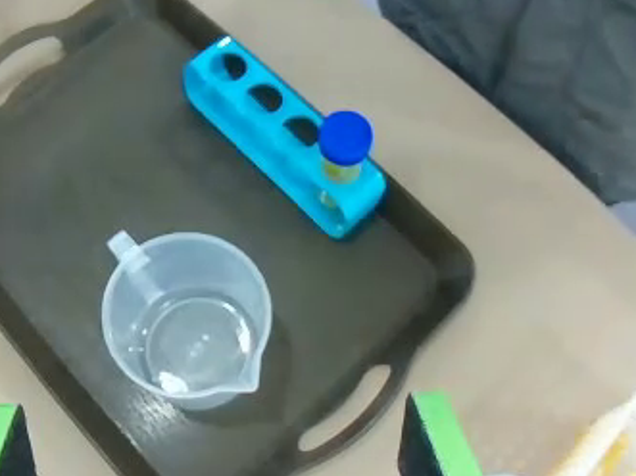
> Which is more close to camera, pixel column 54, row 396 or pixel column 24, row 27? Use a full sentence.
Between pixel column 54, row 396 and pixel column 24, row 27, the one closer to the camera is pixel column 54, row 396.
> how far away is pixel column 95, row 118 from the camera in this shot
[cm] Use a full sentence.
Measured from the camera, pixel column 95, row 118 is 54.3 cm away.
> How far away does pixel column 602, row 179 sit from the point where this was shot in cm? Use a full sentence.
From the lens, pixel column 602, row 179 is about 60.5 cm away.
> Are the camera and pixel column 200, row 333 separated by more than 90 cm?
No.
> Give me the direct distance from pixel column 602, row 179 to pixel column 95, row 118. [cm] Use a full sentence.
The estimated distance from pixel column 95, row 118 to pixel column 602, row 179 is 45.0 cm.
